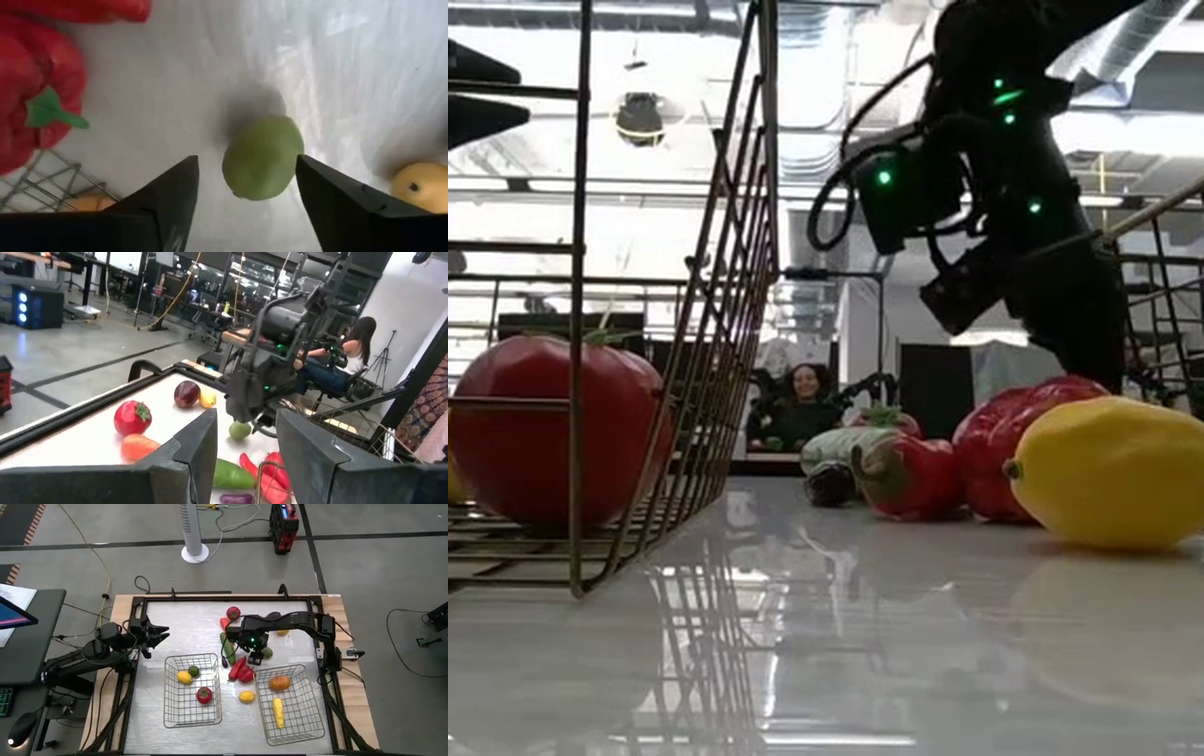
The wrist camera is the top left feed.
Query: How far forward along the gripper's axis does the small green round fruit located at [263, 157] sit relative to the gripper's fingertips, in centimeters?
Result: Approx. 1.9 cm
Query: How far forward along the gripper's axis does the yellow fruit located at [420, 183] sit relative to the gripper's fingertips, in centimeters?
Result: Approx. 5.3 cm
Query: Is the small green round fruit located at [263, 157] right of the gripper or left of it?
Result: Right
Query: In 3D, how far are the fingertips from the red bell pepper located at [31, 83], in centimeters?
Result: Approx. 9.6 cm
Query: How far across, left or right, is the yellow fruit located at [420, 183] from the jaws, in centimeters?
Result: Right 14.2 cm
